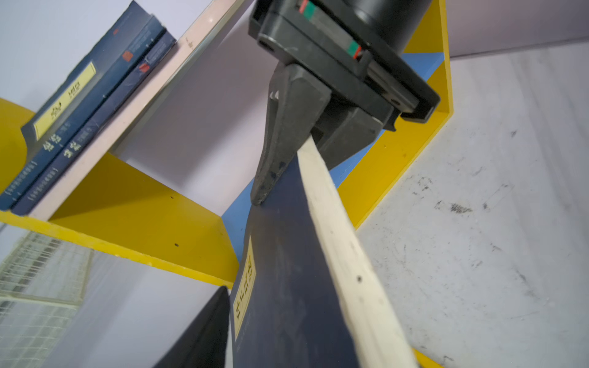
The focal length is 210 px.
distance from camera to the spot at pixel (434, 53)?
35.2 cm.

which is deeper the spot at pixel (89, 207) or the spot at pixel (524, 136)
The spot at pixel (524, 136).

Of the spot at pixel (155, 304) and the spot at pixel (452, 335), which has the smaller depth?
The spot at pixel (452, 335).

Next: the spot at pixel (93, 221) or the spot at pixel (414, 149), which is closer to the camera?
The spot at pixel (93, 221).

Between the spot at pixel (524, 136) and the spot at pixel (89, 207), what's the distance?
62.9 cm.

